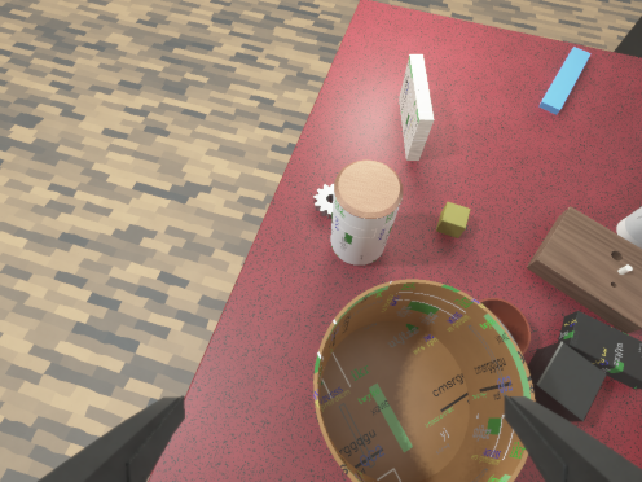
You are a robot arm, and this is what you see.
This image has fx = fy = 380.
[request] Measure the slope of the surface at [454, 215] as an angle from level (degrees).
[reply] 1
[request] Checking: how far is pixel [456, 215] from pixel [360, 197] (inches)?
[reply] 6.3
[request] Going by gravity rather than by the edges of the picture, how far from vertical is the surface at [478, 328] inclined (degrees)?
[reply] 1
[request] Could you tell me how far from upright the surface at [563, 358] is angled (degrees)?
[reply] 89
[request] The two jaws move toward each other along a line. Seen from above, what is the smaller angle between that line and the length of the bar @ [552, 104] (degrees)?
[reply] 56
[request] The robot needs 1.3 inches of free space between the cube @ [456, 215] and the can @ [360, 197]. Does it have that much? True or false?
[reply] true
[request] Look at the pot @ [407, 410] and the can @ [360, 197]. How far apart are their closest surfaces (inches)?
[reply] 2.5
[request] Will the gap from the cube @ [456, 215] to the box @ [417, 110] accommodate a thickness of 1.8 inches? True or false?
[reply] true
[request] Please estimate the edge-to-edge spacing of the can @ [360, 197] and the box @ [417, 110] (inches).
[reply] 4.3
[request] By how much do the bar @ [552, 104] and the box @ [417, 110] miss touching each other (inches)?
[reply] 7.6
